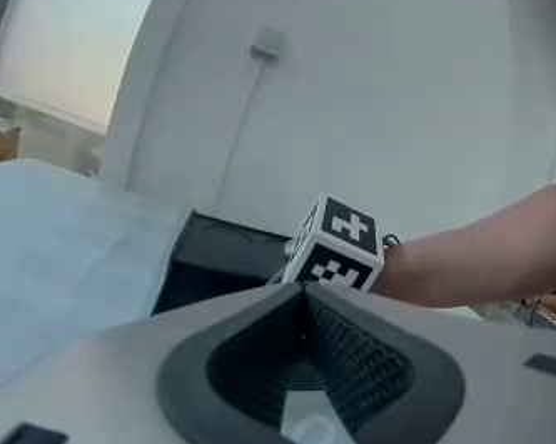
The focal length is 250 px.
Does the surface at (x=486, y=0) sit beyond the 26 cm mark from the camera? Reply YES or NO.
YES.

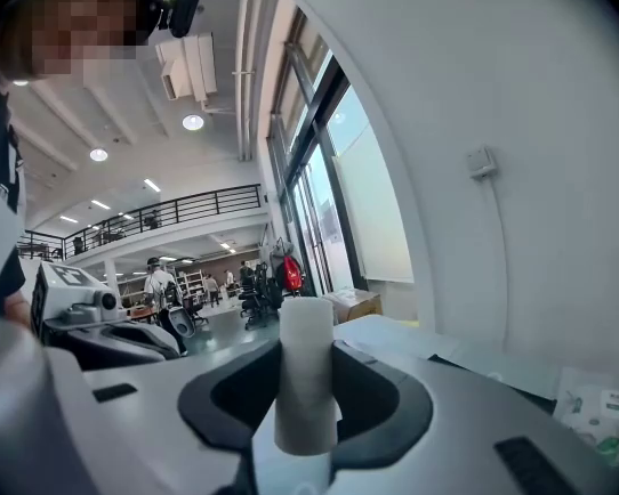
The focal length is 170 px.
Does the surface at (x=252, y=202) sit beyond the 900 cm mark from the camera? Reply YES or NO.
NO.

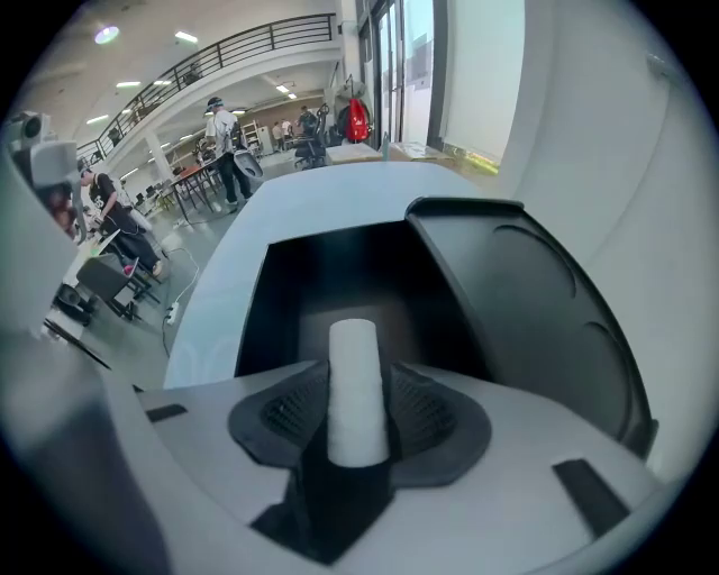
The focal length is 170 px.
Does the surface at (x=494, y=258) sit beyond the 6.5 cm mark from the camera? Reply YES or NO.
YES.

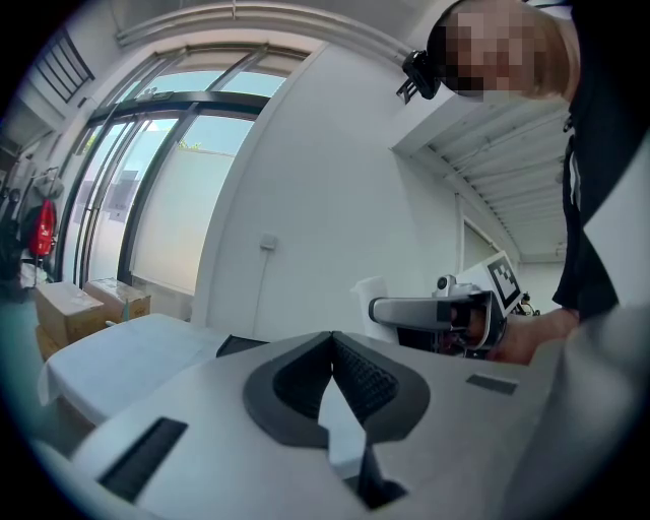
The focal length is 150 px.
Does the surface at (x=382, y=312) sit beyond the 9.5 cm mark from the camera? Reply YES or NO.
YES.

